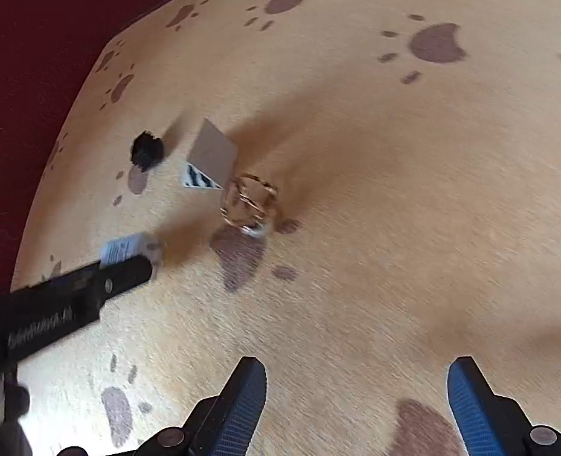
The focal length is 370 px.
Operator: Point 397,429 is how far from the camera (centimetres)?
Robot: 14.3 centimeters
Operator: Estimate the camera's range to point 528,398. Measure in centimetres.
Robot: 11.9 centimeters
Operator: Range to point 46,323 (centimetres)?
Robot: 13.3 centimeters
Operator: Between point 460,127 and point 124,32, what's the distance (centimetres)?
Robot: 55.6 centimeters
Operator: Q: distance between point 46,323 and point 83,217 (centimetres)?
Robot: 23.2 centimeters
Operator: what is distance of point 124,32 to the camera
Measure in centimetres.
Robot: 51.1 centimeters
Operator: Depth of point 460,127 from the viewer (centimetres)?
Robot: 17.9 centimeters
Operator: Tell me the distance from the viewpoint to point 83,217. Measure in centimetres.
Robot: 33.7 centimeters
